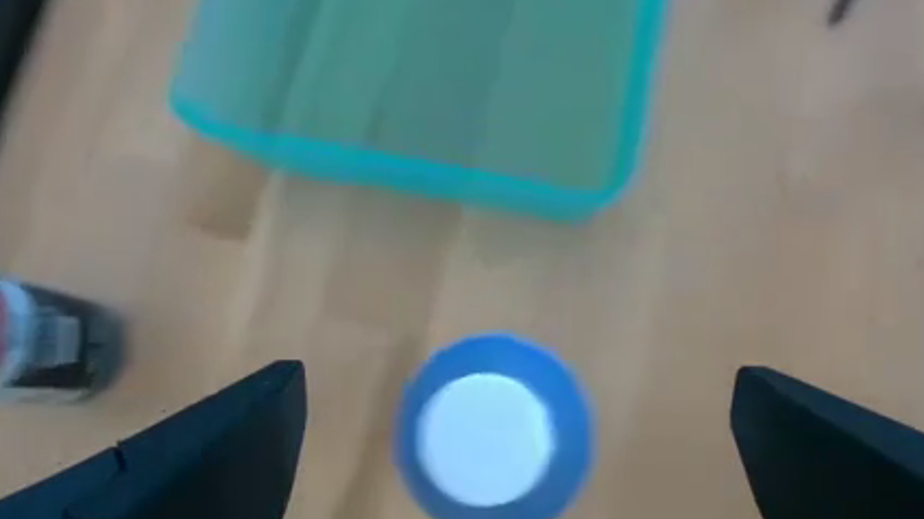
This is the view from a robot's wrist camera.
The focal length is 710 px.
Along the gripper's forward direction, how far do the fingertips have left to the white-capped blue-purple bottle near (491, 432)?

Roughly 1.2 in.

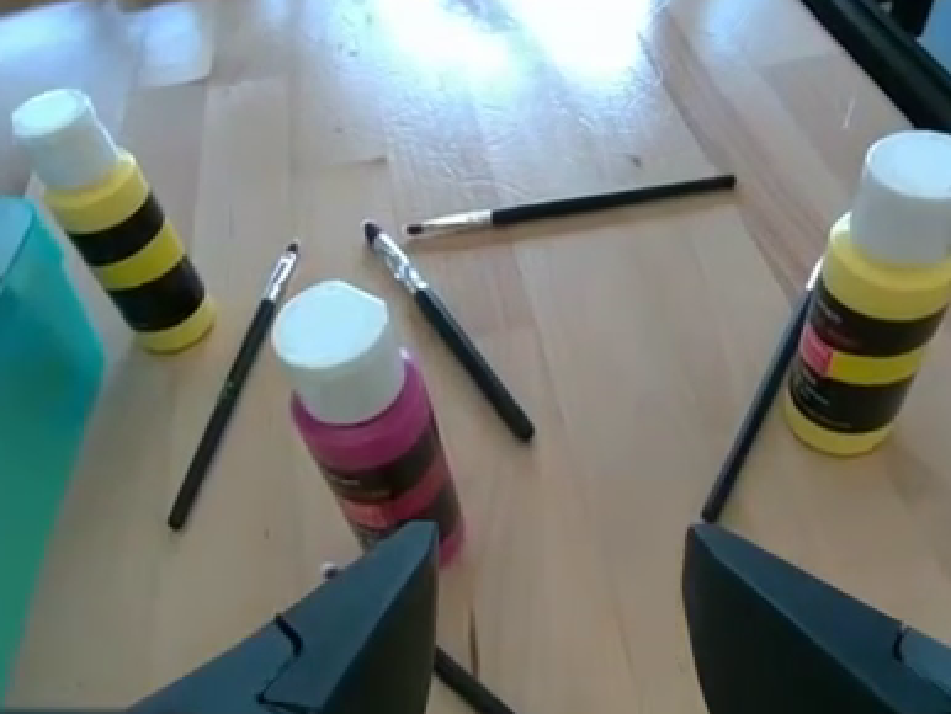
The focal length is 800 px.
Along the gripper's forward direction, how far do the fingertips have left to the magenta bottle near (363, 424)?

Roughly 3.1 in.

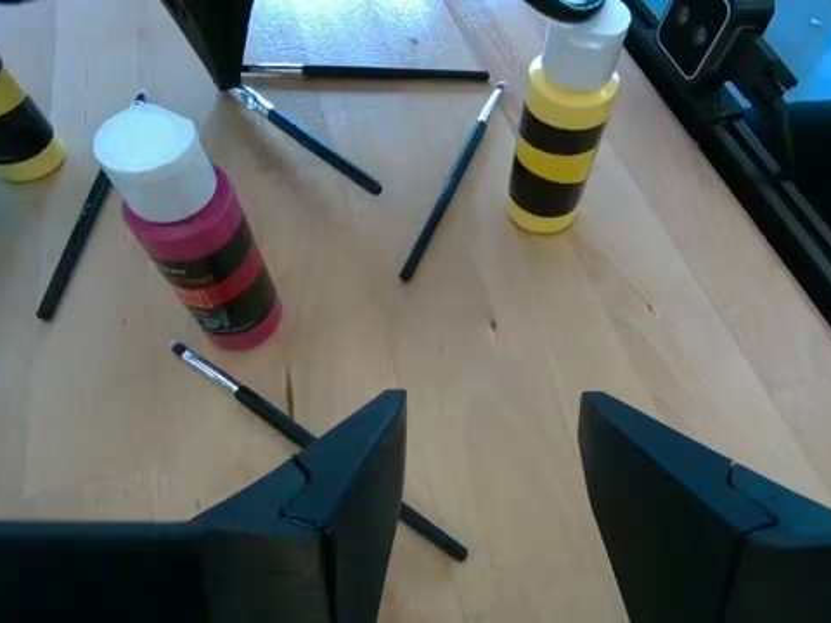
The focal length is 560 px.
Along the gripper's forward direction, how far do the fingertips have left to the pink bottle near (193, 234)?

Roughly 2.8 in.

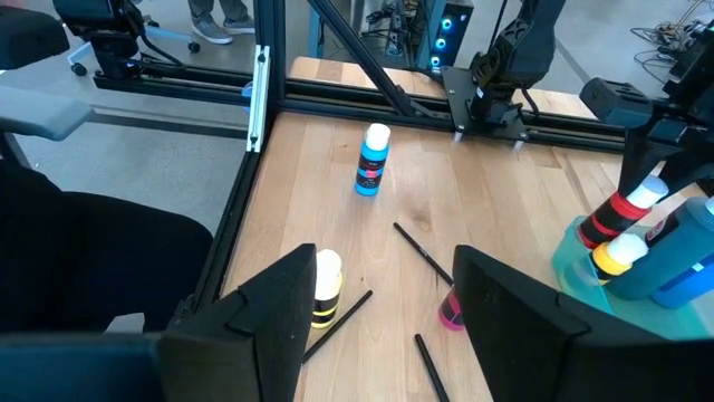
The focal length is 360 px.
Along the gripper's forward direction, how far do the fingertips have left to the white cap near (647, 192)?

Roughly 8.6 in.

